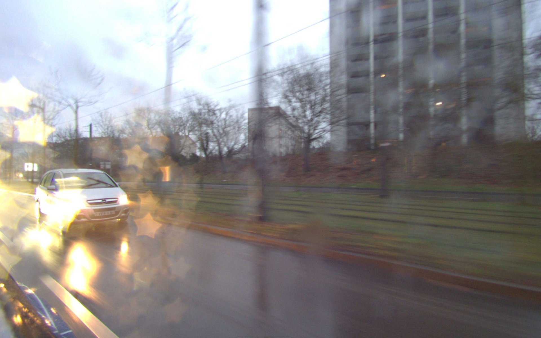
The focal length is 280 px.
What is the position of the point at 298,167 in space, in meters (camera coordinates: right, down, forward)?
(3.75, -0.05, 32.38)

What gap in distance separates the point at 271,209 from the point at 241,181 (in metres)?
24.3

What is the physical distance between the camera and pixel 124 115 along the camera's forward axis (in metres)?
30.1

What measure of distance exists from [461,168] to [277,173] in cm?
1795

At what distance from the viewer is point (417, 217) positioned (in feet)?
25.7

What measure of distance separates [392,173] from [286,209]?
1806 cm

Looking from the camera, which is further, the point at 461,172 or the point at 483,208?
the point at 461,172

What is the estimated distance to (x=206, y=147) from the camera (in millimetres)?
47740

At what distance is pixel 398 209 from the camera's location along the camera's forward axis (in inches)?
376

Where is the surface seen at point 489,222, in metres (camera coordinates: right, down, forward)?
(5.55, 1.31, 6.98)

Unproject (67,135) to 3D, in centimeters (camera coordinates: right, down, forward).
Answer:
(-3035, -475, 4285)

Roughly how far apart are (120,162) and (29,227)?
244 ft

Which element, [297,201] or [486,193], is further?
[486,193]

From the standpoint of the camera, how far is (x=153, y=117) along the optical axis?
30473 mm

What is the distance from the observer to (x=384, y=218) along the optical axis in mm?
7858

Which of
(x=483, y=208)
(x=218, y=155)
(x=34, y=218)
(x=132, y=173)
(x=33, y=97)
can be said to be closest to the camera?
(x=34, y=218)

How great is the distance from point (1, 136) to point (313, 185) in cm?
3195

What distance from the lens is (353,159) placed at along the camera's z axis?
96.5 ft

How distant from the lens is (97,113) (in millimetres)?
36331

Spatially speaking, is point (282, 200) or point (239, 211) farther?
point (282, 200)

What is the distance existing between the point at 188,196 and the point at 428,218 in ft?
41.4

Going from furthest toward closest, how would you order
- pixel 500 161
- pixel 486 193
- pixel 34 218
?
pixel 500 161 → pixel 486 193 → pixel 34 218

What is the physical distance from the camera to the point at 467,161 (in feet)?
73.9
